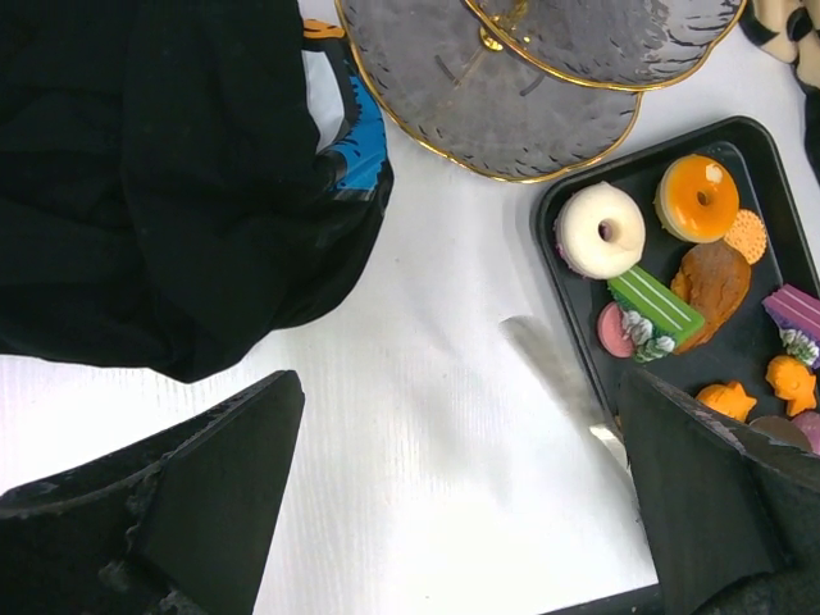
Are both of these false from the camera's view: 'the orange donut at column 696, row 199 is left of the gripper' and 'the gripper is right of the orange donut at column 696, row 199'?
Yes
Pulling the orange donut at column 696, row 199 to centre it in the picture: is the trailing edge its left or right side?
Right
